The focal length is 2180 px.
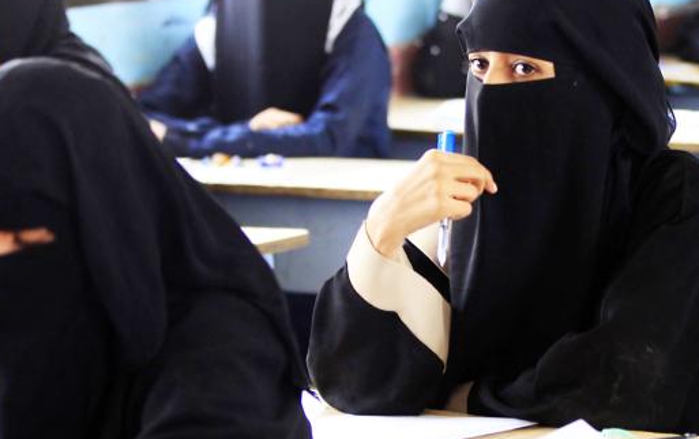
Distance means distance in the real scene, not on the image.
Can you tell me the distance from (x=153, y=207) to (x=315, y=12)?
3.56 meters

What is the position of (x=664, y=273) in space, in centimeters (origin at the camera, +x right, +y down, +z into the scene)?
(40, 7, 275)

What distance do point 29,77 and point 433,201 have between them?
708mm

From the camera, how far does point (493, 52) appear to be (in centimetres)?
285

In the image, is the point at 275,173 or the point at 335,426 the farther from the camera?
the point at 275,173

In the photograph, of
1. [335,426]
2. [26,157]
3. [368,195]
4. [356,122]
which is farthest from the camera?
[356,122]

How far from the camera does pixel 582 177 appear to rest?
2825mm

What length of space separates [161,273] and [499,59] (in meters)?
0.74

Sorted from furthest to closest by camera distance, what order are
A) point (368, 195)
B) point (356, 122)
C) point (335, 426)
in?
1. point (356, 122)
2. point (368, 195)
3. point (335, 426)

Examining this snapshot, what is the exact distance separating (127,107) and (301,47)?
354cm

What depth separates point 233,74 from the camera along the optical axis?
5.79 metres

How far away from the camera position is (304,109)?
5.82 metres

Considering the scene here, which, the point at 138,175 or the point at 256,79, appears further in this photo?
the point at 256,79

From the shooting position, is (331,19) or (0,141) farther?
(331,19)

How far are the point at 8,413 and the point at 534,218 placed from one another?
32.7 inches

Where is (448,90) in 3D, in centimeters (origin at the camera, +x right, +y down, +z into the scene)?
(30, -39, 664)

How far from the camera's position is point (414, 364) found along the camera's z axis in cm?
282

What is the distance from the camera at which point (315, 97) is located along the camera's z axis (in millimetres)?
5820

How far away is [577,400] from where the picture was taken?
2.69 metres

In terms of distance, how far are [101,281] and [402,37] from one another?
4.56 m

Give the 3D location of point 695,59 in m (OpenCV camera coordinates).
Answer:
(1.15, -0.53, 7.22)

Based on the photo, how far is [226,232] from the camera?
2348mm

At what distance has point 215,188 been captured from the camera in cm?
494
